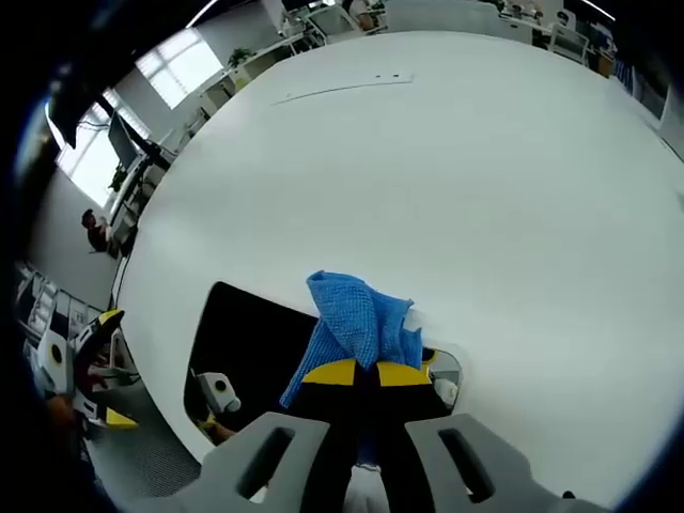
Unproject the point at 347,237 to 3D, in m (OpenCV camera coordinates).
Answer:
(-0.005, -0.018, 0.176)

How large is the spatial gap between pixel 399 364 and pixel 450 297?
0.06m

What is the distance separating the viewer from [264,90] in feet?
1.57

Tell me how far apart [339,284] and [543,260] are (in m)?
0.15

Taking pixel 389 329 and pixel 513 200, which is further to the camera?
pixel 513 200

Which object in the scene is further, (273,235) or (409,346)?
(273,235)

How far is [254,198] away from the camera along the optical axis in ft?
0.78

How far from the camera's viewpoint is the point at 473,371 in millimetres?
111

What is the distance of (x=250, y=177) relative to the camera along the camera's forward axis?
0.26 meters

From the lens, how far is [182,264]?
0.24 m

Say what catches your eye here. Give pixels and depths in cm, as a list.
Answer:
- blue cleaning cloth [358,326]: 10.7 cm

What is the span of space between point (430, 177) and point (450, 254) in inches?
2.91

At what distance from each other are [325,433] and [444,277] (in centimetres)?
11.9

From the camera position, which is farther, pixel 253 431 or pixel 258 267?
pixel 258 267

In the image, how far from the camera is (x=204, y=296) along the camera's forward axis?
203mm

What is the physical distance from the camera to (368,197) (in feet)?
0.61

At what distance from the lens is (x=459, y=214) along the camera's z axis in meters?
0.16

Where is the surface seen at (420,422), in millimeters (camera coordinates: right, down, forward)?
(21, 53, 57)
